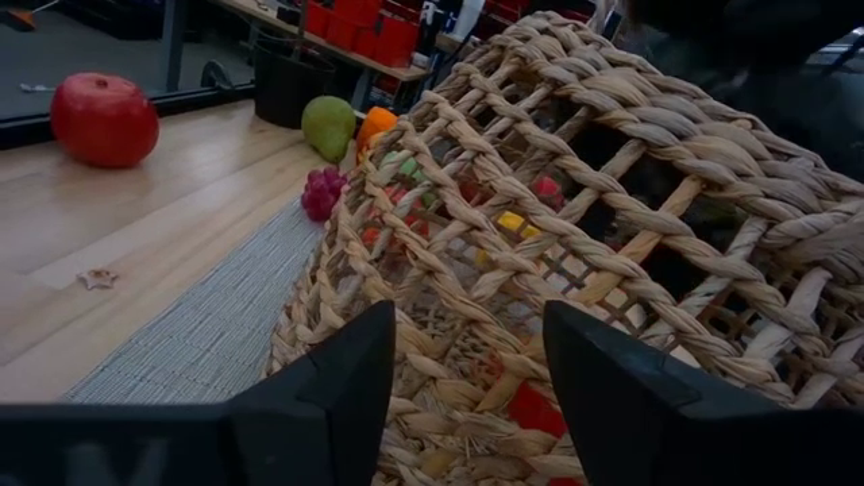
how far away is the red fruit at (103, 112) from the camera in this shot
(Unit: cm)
37.2 centimetres

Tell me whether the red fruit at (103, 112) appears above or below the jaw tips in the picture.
above

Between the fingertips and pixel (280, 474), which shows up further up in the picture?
the fingertips

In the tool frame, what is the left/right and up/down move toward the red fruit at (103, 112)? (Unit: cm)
left by 29.8 centimetres; up by 3.4 centimetres

